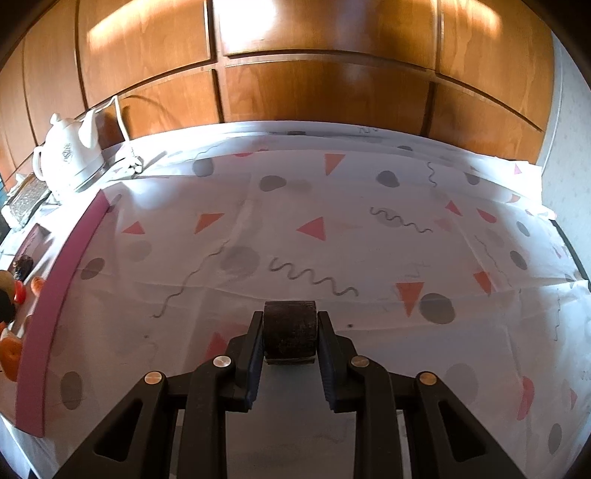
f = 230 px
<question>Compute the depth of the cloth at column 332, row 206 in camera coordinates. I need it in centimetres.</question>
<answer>22.6cm</answer>
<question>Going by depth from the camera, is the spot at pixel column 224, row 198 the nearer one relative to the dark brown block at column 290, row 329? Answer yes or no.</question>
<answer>no</answer>
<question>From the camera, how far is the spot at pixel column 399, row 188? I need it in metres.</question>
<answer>0.254m</answer>
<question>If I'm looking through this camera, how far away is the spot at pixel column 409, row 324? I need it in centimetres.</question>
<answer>13.2cm</answer>
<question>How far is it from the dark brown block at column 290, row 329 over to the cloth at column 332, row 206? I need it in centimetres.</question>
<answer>15.0cm</answer>
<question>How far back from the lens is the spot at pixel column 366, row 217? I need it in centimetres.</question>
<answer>21.5cm</answer>
